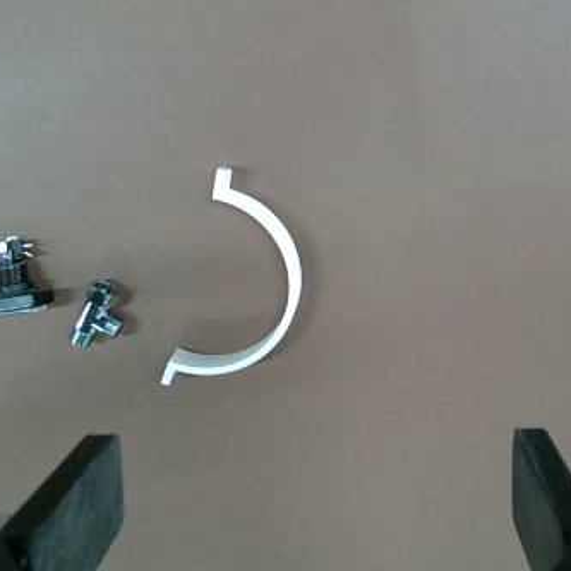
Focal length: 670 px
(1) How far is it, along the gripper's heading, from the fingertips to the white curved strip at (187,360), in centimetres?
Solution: ~39.4 cm.
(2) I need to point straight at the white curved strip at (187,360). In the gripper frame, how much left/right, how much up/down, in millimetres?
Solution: Left: 139 mm, then down: 114 mm.
